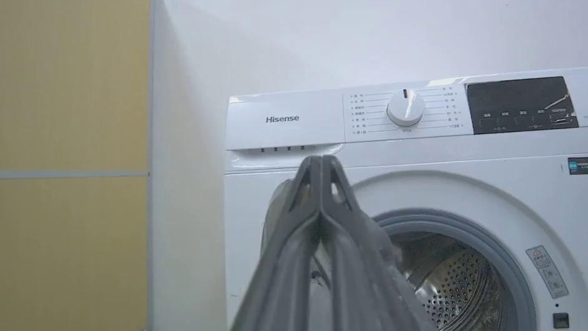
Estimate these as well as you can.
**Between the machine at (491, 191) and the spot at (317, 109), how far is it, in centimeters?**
About 29.3cm.

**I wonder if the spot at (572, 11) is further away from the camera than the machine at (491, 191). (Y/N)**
Y.

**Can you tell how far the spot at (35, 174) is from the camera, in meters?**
About 0.747m.

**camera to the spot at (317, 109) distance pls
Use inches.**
About 19.5in.

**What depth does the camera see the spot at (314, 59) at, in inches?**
About 39.3in.

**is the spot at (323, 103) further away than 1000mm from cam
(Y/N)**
N.

